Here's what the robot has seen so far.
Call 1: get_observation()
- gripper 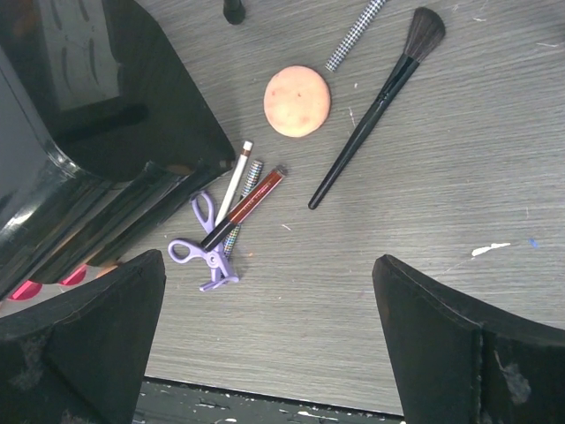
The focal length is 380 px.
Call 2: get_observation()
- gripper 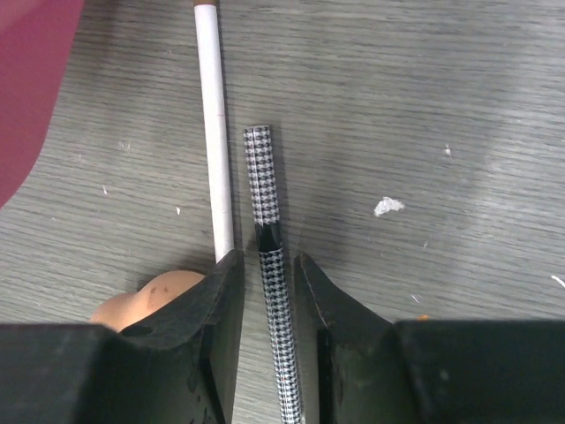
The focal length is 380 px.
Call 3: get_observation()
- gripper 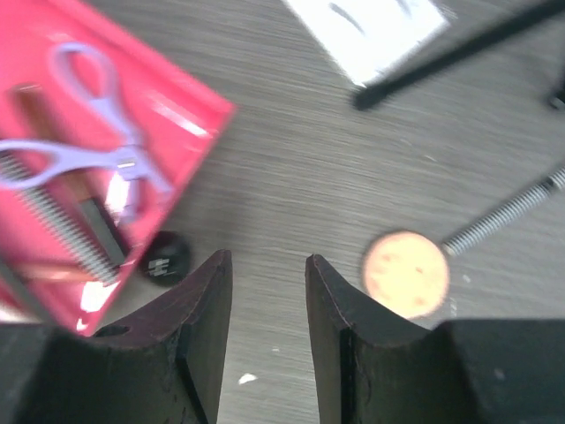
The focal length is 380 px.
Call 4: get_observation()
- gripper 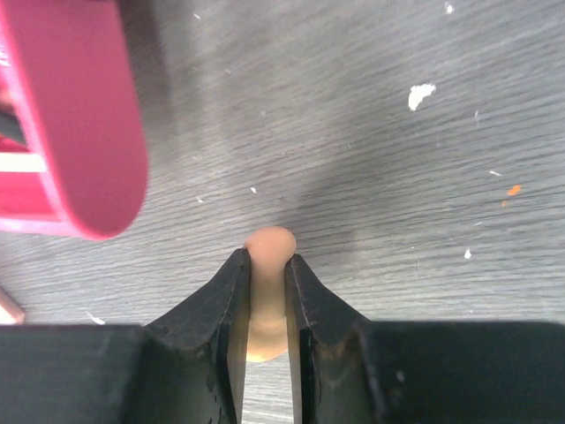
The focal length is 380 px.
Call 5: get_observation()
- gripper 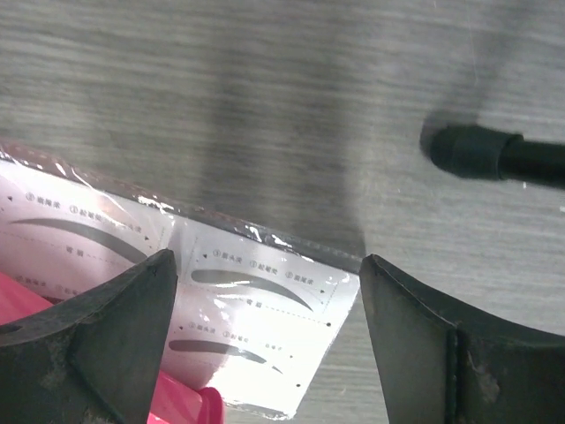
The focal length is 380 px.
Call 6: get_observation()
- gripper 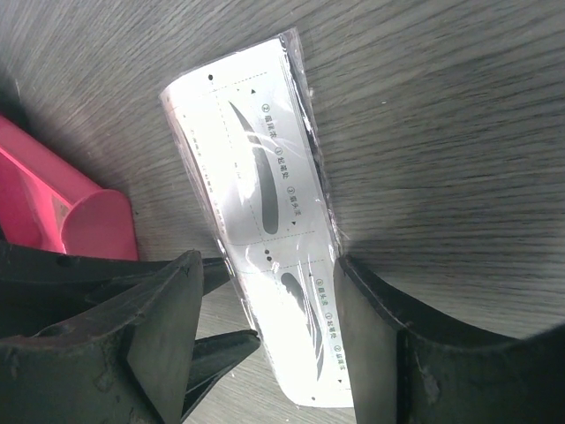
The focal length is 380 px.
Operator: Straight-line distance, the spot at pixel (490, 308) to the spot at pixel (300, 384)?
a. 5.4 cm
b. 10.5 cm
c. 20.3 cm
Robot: b
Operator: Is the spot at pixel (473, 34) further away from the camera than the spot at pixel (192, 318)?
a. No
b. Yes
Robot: a
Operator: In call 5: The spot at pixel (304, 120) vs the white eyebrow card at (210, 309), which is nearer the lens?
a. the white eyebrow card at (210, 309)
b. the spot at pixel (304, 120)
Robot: b
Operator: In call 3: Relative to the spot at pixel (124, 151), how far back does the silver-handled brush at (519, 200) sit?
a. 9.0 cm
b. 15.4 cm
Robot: a
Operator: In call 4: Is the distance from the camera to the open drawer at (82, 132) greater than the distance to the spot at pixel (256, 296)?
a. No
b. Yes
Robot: a
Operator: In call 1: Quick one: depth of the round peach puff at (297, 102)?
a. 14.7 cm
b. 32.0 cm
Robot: b
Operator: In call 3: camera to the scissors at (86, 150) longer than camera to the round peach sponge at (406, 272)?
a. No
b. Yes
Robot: a
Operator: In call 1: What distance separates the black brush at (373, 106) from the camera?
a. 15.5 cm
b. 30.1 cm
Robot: b
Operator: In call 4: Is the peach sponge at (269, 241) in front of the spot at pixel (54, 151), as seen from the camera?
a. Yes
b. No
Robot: b
